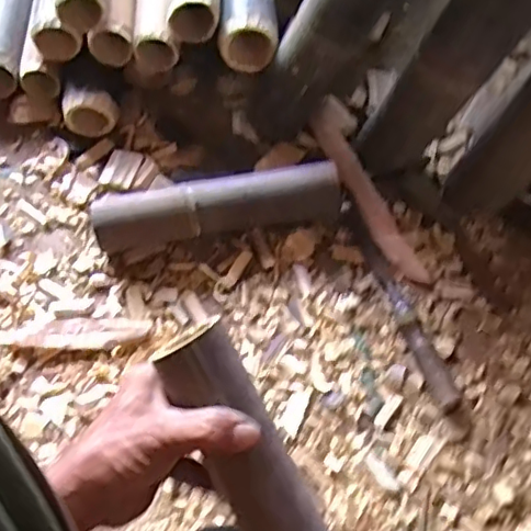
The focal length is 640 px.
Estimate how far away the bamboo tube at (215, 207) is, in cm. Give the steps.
Endpoints: (92, 226), (341, 187)
True span ≈ 28.0 cm
Span in pixels = √((341 − 92)² + (226 − 187)²) = 252 px
Distance from the camera = focal length × true span ÷ span in pixels = 640 × 28.0 ÷ 252 = 71.1 cm
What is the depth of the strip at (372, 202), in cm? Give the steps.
Endpoints: (325, 97), (418, 283)
True span ≈ 23.6 cm
Span in pixels = √((418 − 325)² + (283 − 97)²) = 208 px
Distance from the camera = focal length × true span ÷ span in pixels = 640 × 23.6 ÷ 208 = 72.6 cm
